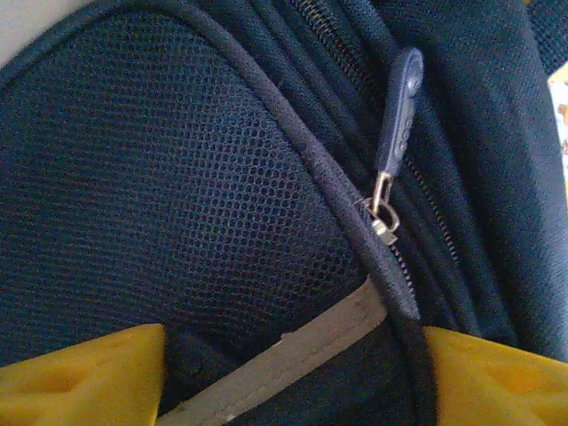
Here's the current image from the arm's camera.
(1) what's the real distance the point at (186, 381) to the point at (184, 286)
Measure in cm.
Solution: 2.5 cm
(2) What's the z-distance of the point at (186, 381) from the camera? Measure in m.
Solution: The depth is 0.091 m.
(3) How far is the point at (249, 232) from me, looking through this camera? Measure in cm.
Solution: Depth: 9.0 cm.
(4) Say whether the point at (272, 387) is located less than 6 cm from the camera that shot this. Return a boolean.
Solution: false
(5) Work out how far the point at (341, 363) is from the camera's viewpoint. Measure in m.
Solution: 0.084 m.
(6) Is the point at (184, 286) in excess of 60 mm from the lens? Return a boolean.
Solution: true
